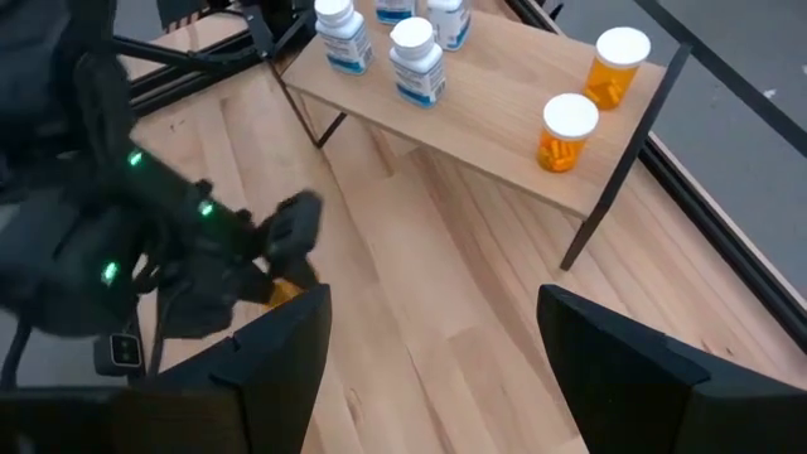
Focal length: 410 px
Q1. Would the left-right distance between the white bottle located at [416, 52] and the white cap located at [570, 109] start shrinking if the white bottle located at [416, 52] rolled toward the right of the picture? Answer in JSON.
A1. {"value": "yes"}

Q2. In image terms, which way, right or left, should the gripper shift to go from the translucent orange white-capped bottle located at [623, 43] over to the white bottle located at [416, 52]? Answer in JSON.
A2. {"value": "left"}

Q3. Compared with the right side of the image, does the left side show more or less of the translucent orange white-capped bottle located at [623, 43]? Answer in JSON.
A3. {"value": "less"}

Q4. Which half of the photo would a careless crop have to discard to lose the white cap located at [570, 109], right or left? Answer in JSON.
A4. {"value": "right"}

